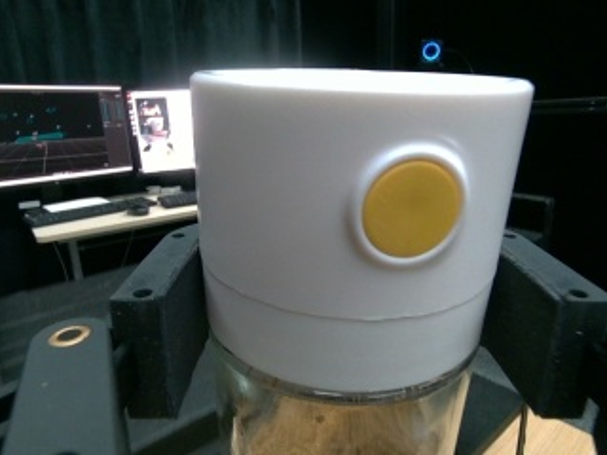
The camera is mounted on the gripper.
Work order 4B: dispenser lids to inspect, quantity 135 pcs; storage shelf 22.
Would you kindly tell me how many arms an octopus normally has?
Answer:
An octopus normally has eight arms.
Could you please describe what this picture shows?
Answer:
A dark gripper is around a clear container with a tall white top and a round yellow button, with lit monitors and keyboards on a desk in the background.
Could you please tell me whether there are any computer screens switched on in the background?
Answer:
Yes, there are lit screens in the background.
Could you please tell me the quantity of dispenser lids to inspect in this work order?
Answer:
135 pcs
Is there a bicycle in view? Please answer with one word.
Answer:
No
please estimate depth for the spot at [33, 27]
Roughly is fine.
Answer:
Its depth is about 153 cm.
Can you tell how far the desk located at [97, 226] is from the camera? Roughly is fine.
Answer:
The camera is 124 cm from the desk located at [97, 226].
